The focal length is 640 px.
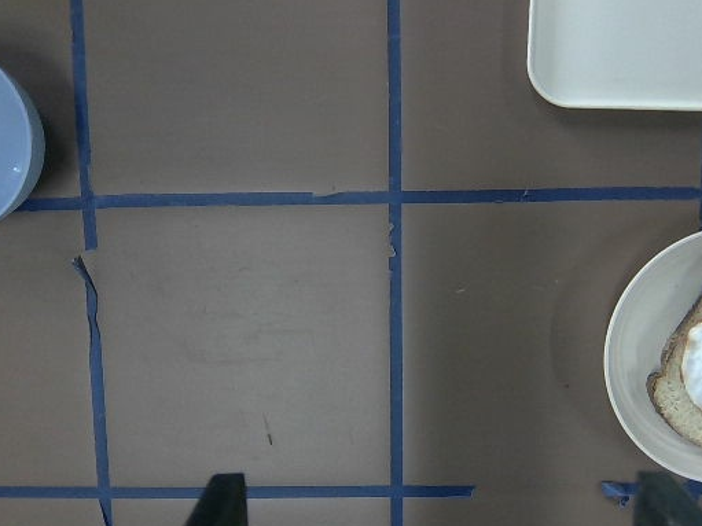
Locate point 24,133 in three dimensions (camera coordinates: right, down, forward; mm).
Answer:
(-249, -99, 500)

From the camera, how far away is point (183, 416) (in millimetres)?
524

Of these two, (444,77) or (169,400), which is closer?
(444,77)

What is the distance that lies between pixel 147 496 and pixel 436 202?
0.336m

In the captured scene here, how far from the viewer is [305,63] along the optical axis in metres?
0.487

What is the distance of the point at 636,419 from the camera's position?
0.481 meters

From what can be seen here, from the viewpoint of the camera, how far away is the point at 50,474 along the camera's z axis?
53.7 centimetres

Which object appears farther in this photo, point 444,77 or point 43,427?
point 43,427

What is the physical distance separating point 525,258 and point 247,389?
0.800 ft

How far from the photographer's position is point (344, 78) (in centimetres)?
48.6

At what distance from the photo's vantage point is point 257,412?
51.9 cm

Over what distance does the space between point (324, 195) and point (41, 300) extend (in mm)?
241

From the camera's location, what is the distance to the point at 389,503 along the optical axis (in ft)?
1.706

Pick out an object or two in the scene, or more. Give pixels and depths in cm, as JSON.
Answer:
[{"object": "plate", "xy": [636, 342], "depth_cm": 48.5}]

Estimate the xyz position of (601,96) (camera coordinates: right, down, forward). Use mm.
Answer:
(189, -126, 472)

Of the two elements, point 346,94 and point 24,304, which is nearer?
point 346,94

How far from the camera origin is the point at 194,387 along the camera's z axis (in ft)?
1.707

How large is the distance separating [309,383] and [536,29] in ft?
1.064
